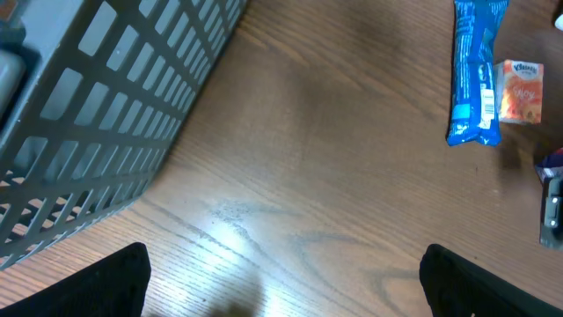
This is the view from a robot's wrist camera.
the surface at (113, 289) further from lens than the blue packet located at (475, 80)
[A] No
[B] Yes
[A]
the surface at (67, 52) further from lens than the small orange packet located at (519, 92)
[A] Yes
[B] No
[B]
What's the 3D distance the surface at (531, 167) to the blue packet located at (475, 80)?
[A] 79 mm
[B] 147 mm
[B]
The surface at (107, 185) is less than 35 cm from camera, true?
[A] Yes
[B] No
[A]
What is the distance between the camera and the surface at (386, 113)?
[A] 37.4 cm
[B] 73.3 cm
[A]
